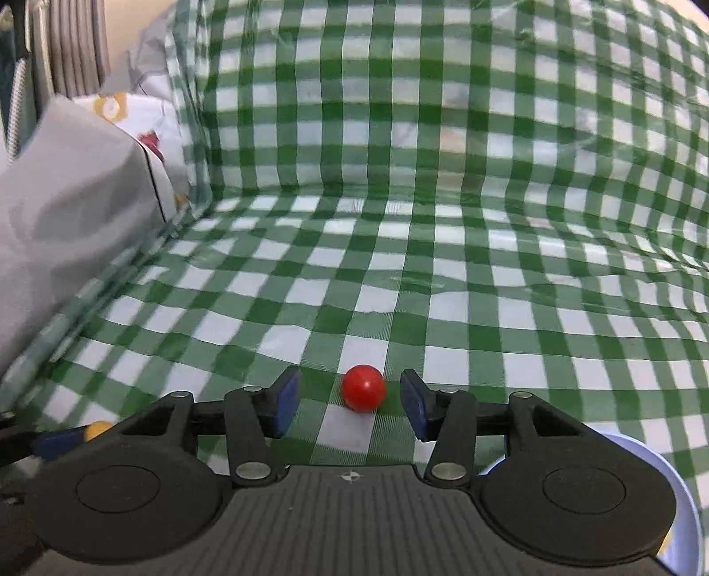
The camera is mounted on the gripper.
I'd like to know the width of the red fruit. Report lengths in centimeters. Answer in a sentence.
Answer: The real-world width of the red fruit is close to 3.0 cm.
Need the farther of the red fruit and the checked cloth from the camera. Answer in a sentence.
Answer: Comparing the checked cloth and the red fruit, the more distant object is the checked cloth.
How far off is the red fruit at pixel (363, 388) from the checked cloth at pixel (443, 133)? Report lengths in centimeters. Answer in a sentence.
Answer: Measured point to point, the checked cloth and the red fruit are 32.8 cm apart.
